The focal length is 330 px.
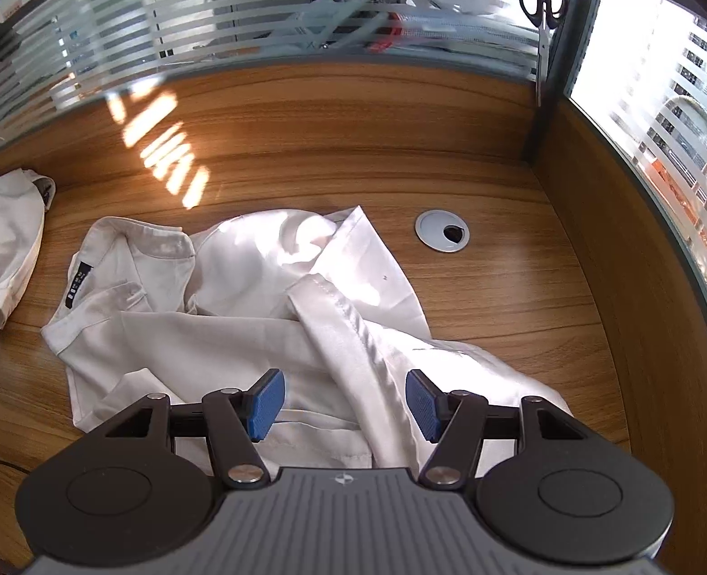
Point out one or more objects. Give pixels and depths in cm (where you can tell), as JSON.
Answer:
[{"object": "rumpled white collared shirt", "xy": [246, 308], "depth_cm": 26.9}, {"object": "grey round cable grommet", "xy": [442, 229]}, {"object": "striped glass partition", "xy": [264, 39]}]

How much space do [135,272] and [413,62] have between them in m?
0.389

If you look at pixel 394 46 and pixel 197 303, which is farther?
pixel 394 46

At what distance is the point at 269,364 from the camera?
0.765ft

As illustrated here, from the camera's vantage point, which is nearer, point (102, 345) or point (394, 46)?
point (102, 345)

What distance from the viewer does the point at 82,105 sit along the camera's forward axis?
1.016 feet

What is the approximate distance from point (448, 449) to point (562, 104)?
0.451 meters

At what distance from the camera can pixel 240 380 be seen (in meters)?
0.234

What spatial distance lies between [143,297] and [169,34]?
1.021 feet

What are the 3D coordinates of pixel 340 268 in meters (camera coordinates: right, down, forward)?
(-0.012, -0.017, 0.312)

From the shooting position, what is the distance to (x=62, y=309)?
11.01 inches

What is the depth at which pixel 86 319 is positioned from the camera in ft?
0.830

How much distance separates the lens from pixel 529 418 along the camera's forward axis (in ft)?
0.248

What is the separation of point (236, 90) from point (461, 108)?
285mm

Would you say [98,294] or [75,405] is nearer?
[75,405]

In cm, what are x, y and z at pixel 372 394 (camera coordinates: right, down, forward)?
(1.3, 6.9, 21.1)

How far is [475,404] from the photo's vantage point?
0.286 ft

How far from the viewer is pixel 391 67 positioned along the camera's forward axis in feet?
1.097
